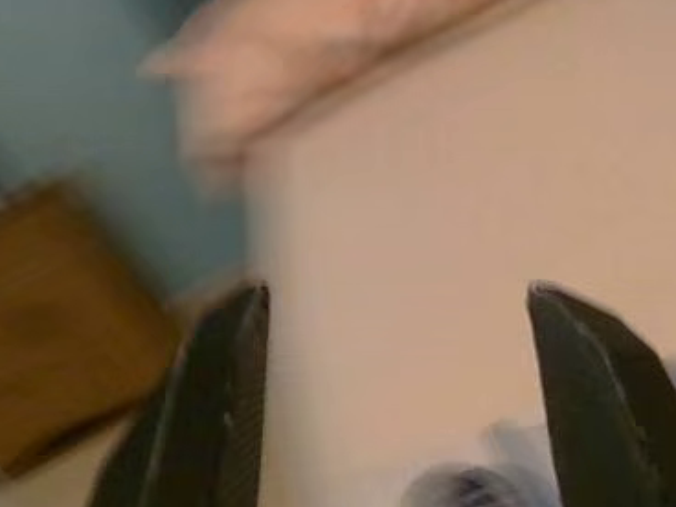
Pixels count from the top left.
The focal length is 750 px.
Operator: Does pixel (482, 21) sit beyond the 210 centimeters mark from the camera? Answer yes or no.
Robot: No.
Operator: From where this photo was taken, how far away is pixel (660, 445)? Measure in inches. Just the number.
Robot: 3.0
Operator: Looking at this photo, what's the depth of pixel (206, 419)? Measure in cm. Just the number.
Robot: 7.9
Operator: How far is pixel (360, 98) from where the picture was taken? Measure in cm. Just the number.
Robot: 78.4
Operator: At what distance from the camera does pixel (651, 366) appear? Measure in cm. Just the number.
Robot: 8.9
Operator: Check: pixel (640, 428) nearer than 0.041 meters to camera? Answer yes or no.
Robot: No.
